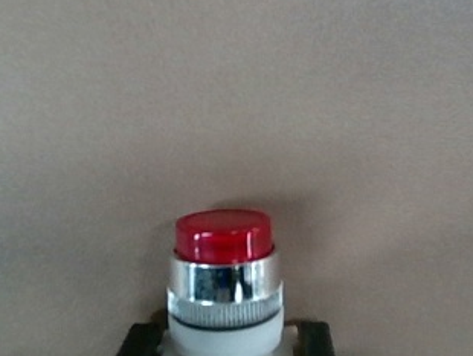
Prompt: Give me the range from the camera to the red button located at (x=223, y=234). Report lengths in inches. Round it. Reply in plain English.
Response: 5 in or so.

Prompt: What's the physical length of the red button located at (x=223, y=234)? Report lengths in inches. Round it. Reply in plain English.
Response: It comes to about 1 in.

